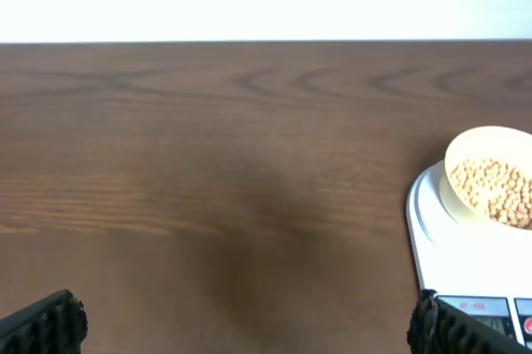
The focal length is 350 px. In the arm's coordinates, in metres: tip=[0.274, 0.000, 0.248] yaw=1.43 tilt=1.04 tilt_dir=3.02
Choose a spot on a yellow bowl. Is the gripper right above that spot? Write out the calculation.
Yellow bowl: at (503, 144)
Going straight down, the gripper lands: below the picture
Gap right in the picture ≈ 0.253 m
Gap up in the picture ≈ 0.214 m
Picture right, in the arm's axes = (cos(yaw), sin(yaw)) = (cos(1.43), sin(1.43)) = (0.140, 0.990)
Picture up, in the arm's axes = (-sin(yaw), cos(yaw)) = (-0.990, 0.140)
Move = gap right × picture right + gap up × picture up = 0.253 × (0.140, 0.990) + 0.214 × (-0.990, 0.140) = (-0.176, 0.280) m
Goal = tip + move = (0.274, 0.000) + (-0.176, 0.280) = (0.098, 0.280) m
Length of the move = √((-0.176)² + 0.280²) = 0.331 m
Lined up (within 0.02 m)? 0.331 ≥ 0.02, so no
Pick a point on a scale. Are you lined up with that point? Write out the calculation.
Scale: at (513, 283)
Going straight down, the gripper lands: below the picture
Gap right in the picture ≈ 0.242 m
Gap up in the picture ≈ 0.085 m
Picture right, in the arm's axes = (cos(yaw), sin(yaw)) = (cos(1.43), sin(1.43)) = (0.140, 0.990)
Picture up, in the arm's axes = (-sin(yaw), cos(yaw)) = (-0.990, 0.140)
Move = gap right × picture right + gap up × picture up = 0.242 × (0.140, 0.990) + 0.085 × (-0.990, 0.140) = (-0.050, 0.251) m
Goal = tip + move = (0.274, 0.000) + (-0.050, 0.251) = (0.224, 0.251) m
Length of the move = √((-0.050)² + 0.251²) = 0.256 m
Lined up (within 0.02 m)? 0.256 ≥ 0.02, so no
